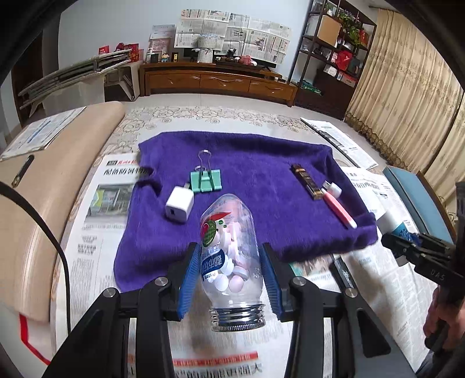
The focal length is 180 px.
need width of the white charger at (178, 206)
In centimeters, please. 2.8cm
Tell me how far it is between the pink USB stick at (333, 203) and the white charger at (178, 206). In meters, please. 0.235m
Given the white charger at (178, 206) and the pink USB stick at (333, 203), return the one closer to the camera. The white charger
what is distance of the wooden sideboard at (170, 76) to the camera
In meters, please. 1.478m
